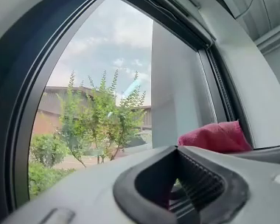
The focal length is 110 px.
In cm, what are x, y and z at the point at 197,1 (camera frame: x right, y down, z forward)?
(50.6, -112.5, 68.4)

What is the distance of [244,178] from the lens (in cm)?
4.1

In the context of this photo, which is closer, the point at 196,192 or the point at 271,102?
the point at 196,192

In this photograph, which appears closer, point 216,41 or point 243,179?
point 243,179

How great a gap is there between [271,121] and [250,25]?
76.20 inches

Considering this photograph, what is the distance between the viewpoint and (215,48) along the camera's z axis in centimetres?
53.9

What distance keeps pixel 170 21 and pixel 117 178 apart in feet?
2.146

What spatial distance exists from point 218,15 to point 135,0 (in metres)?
0.715

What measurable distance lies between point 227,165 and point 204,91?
0.627m

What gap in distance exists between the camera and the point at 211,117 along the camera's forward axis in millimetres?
515

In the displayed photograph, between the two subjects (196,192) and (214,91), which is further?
(214,91)

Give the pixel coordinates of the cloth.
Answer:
(214, 137)

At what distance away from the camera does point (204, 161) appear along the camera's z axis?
0.233 ft

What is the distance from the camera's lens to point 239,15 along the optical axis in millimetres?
703

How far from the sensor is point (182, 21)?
1.413 feet

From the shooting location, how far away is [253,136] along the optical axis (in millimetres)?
351

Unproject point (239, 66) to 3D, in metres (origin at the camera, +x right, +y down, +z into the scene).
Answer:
(0.546, -0.240, 0.417)

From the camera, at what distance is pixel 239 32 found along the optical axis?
39.1cm
